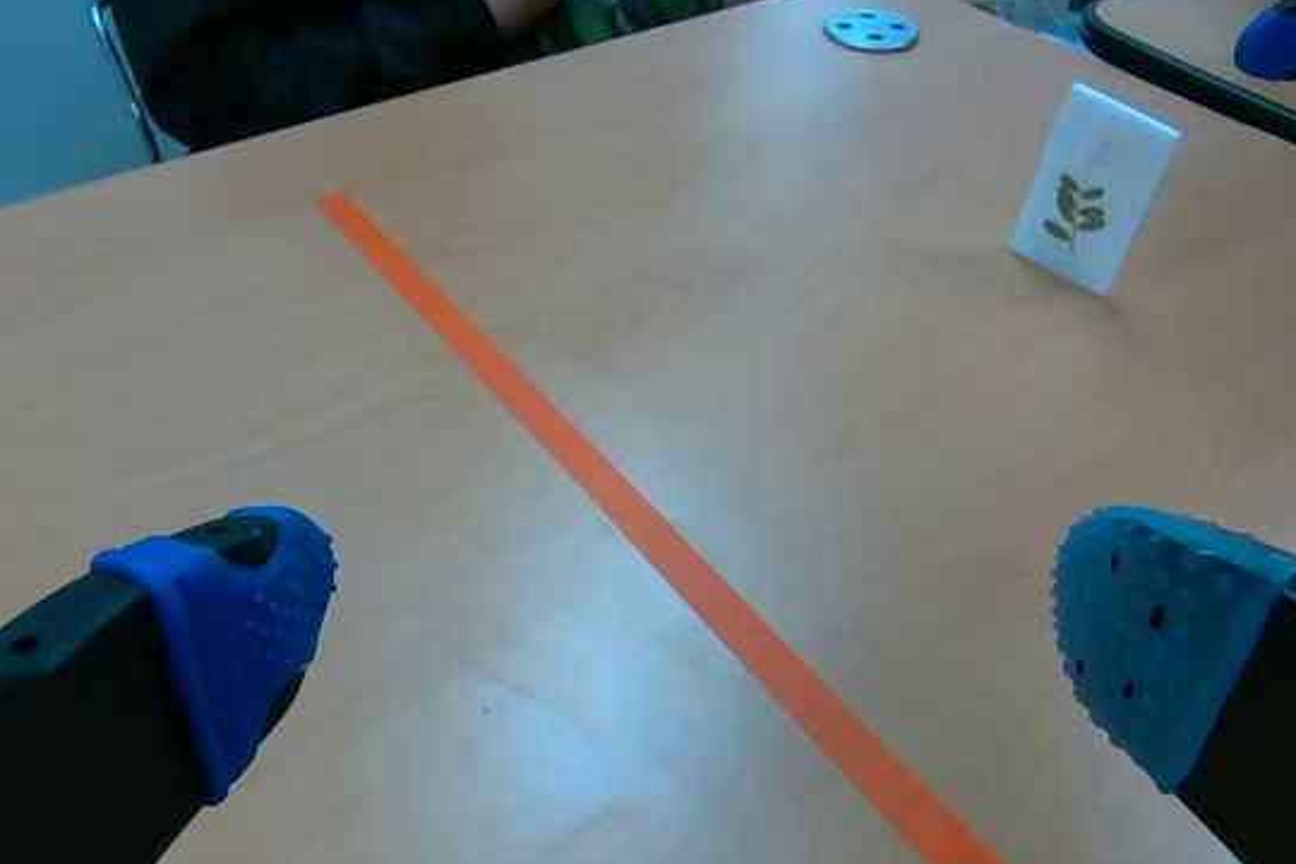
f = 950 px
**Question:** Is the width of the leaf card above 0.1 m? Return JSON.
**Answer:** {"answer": false}

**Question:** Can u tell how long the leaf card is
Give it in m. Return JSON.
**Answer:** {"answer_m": 0.093}

